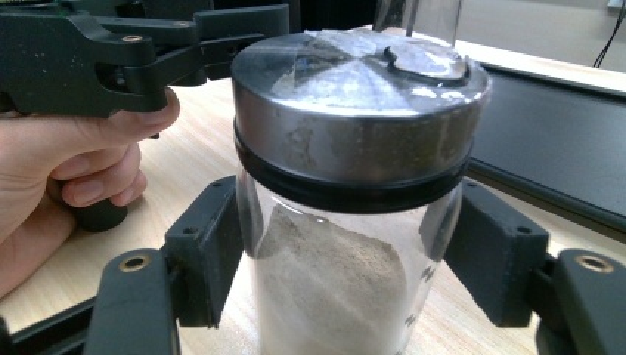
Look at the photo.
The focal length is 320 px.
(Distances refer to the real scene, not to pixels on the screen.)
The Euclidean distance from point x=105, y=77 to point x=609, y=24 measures 176.1 centimeters.
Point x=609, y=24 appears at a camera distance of 124.3 centimeters.
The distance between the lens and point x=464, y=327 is 12.7 centimeters.
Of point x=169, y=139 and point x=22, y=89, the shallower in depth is point x=22, y=89.
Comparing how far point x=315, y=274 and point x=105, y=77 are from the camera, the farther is point x=105, y=77.
